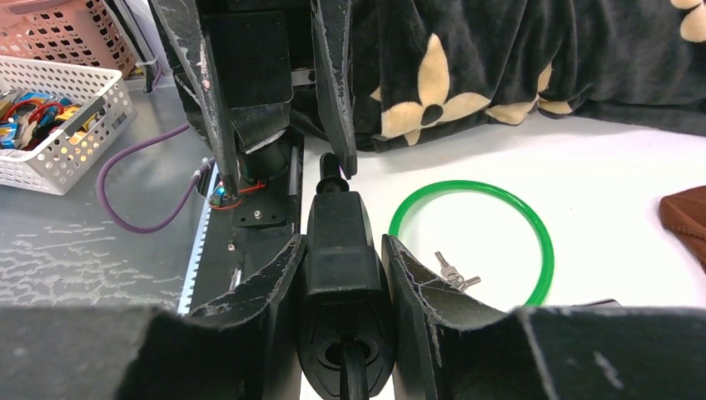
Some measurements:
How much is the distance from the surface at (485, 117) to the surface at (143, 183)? 52.2 centimetres.
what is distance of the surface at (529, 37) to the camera 44.7 centimetres.
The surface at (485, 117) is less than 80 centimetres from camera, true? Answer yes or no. Yes.
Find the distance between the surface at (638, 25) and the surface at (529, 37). 13.2 centimetres.
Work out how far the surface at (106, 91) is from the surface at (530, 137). 64.3 centimetres.
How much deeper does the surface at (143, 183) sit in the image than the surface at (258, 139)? 11.2 centimetres.
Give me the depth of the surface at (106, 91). 54.2 centimetres.
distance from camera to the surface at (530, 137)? 53.3 centimetres.
